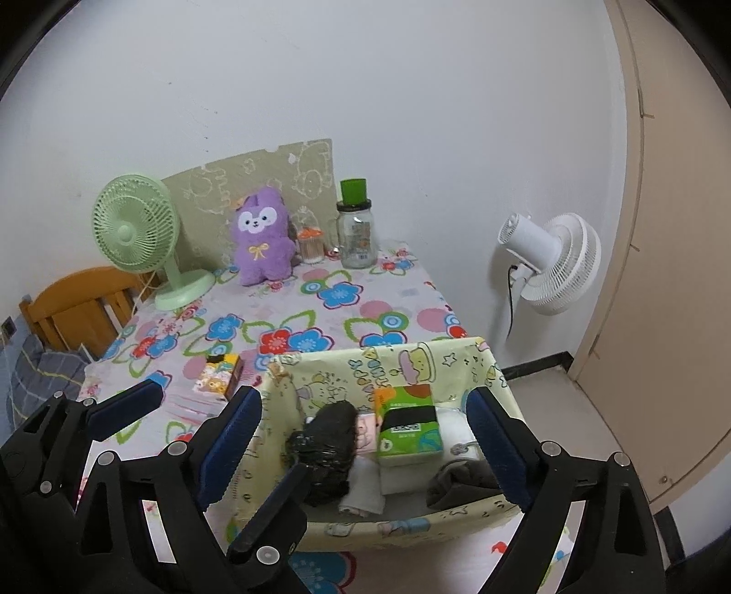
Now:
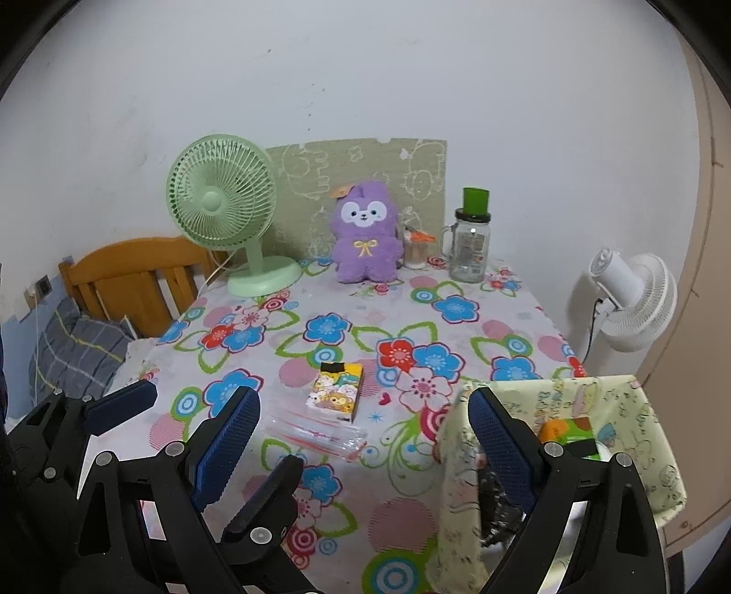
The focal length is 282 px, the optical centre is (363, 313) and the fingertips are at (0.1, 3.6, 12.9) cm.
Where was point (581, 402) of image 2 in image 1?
[411, 369]
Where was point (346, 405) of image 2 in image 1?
[220, 387]
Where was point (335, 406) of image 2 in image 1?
[212, 389]
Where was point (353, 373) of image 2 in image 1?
[229, 361]
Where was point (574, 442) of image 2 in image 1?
[400, 408]
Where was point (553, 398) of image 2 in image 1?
[369, 366]
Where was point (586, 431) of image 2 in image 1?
[421, 398]
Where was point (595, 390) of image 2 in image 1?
[425, 356]
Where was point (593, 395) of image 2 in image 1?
[424, 360]
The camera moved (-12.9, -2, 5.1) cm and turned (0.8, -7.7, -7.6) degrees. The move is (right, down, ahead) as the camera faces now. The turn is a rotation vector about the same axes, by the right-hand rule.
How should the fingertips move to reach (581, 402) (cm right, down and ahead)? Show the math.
Match in image 1: (411, 369)
Lens distortion: too large to triangulate
Estimated depth ≈ 18.9 cm
Right of the camera ≈ 19.8 cm
Down from the camera ≈ 8.1 cm
From the fingertips = (right, down, depth) - fingertips = (19.8, 8.1, 18.9) - (0.1, 3.6, 12.9) = (19.7, 4.5, 6.0) cm
If I closed now, would that point be between the fingertips? no
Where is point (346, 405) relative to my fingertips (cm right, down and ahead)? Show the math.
Match in image 1: (220, 387)
Lens distortion: too large to triangulate
Estimated depth ≈ 28.2 cm
Right of the camera ≈ -1.7 cm
Down from the camera ≈ 9.6 cm
From the fingertips = (right, down, depth) - fingertips = (-1.7, 9.6, 28.2) - (0.1, 3.6, 12.9) = (-1.8, 6.0, 15.3) cm
If I closed now, would that point be between the fingertips? no
